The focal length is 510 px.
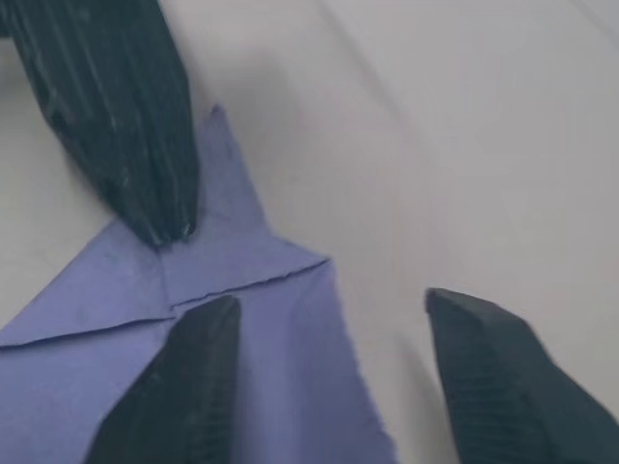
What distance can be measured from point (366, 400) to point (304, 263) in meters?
0.040

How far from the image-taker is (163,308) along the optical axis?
0.378ft

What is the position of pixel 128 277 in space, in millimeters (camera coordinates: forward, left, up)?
(118, 43, -11)

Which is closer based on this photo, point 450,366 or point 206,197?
point 450,366

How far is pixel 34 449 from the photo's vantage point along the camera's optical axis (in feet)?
0.303

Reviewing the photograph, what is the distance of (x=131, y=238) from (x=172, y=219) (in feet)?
0.047

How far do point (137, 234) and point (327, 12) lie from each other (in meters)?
0.148

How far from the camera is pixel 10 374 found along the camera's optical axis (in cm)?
10.0

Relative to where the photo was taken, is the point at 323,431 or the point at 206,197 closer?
the point at 323,431

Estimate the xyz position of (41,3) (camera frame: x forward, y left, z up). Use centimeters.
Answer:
(10.9, 5.8, 5.0)

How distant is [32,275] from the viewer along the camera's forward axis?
0.378ft

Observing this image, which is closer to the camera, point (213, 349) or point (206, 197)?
point (213, 349)

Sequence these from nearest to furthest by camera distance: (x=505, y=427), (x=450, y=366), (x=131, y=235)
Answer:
(x=505, y=427)
(x=450, y=366)
(x=131, y=235)

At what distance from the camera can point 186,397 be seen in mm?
64

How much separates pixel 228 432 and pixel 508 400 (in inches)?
1.77

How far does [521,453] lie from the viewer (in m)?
0.065

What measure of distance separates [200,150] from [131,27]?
4.0cm

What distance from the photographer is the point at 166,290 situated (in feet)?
0.388

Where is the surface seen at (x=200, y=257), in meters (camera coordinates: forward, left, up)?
(0.125, 0.027, -0.007)

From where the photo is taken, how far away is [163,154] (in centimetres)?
11.6

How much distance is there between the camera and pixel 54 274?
11.7cm

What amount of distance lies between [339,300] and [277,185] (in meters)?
0.042

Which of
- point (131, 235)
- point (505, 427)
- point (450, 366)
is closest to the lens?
point (505, 427)
